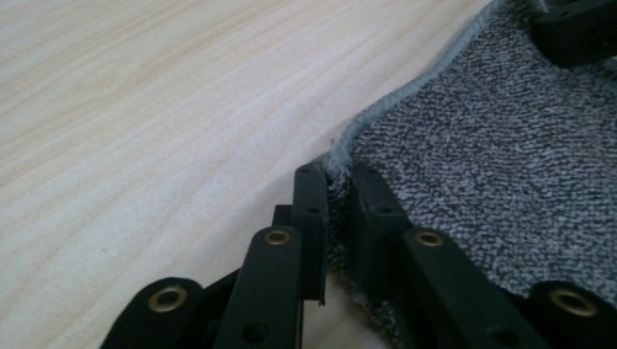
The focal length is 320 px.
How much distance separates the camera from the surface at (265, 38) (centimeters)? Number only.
13.9
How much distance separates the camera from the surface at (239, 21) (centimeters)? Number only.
14.2
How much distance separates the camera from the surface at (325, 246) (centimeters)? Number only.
7.5
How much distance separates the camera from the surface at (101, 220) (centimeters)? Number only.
11.1
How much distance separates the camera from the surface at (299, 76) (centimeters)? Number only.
13.3
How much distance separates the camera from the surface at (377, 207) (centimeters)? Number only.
7.5
